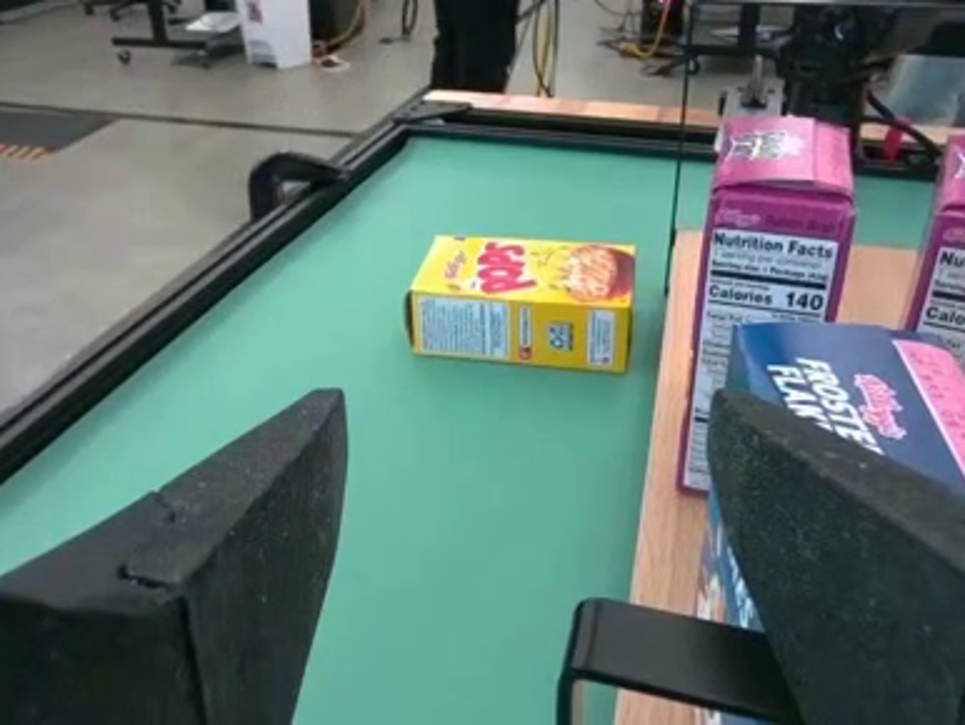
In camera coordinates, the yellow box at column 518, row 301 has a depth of 16.9 inches.
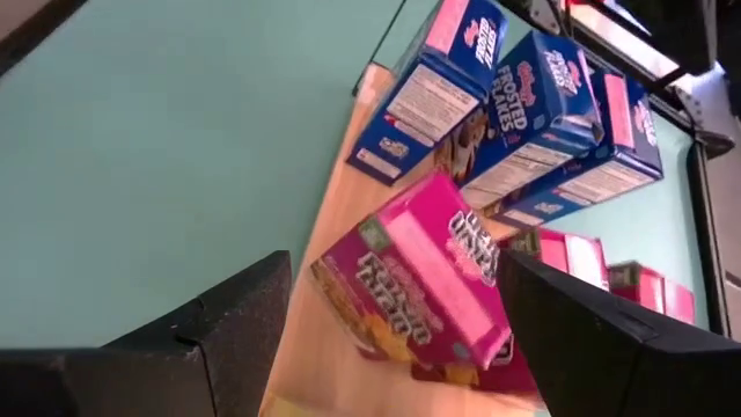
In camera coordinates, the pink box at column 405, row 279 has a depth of 5.7 inches.
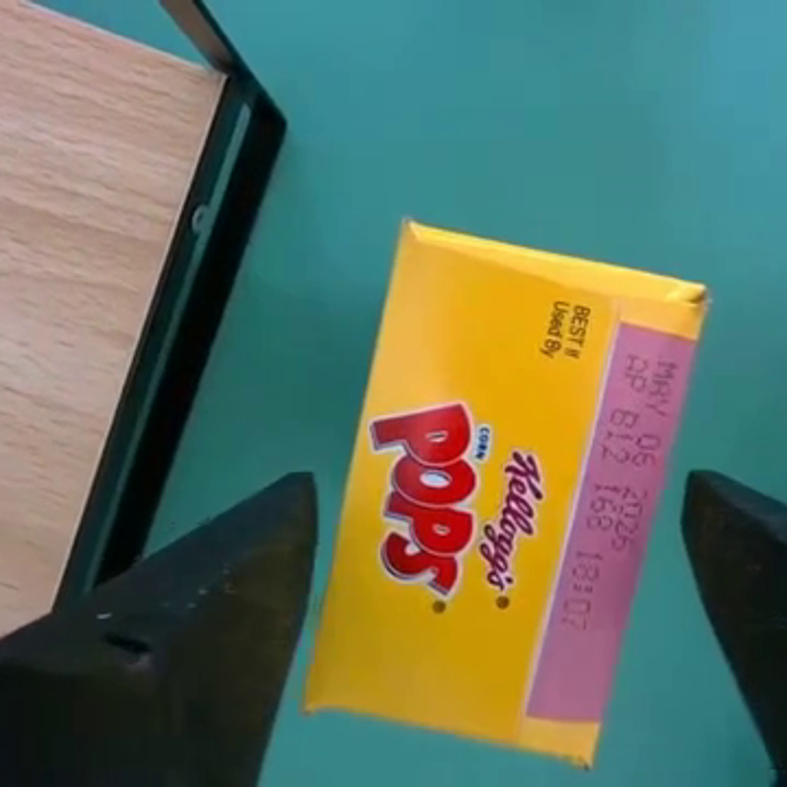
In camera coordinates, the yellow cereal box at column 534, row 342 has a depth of 3.6 inches.
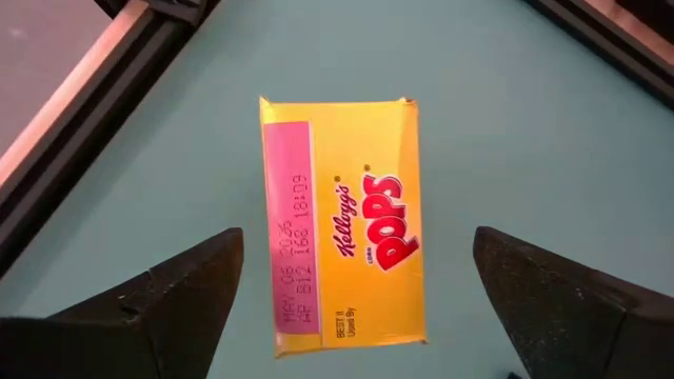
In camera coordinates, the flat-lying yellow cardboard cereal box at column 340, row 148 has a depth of 4.1 inches.
